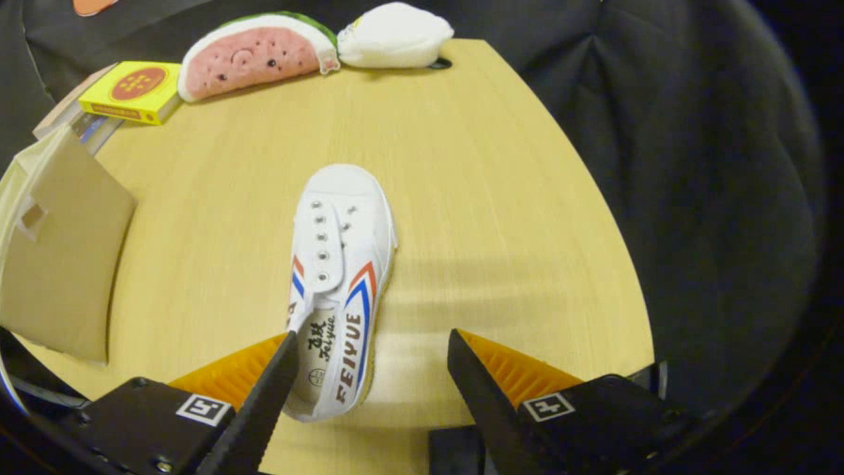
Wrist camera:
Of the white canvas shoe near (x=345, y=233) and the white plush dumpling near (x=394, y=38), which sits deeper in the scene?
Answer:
Probably the white plush dumpling.
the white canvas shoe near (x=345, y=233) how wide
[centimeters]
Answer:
Best guess: 6.2 cm.
